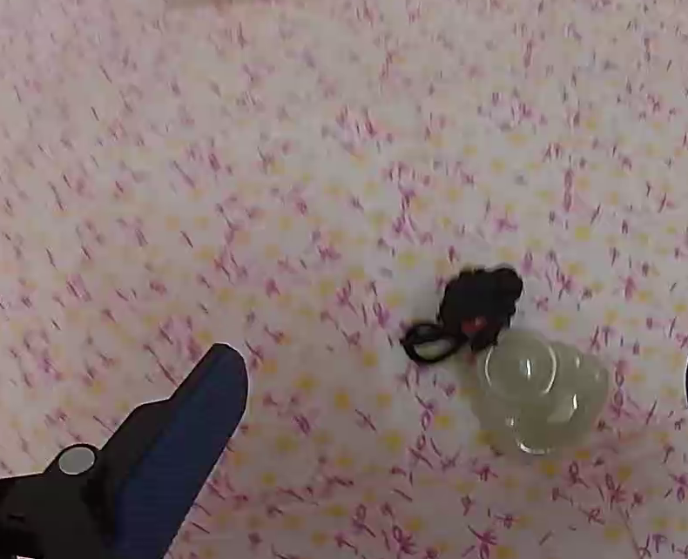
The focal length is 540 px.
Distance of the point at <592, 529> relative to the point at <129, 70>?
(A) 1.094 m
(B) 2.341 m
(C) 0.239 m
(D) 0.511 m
(C)
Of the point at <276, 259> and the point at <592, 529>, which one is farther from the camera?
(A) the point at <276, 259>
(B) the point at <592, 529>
(A)
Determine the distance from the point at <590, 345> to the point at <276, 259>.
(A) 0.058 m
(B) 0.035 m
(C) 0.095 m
(C)
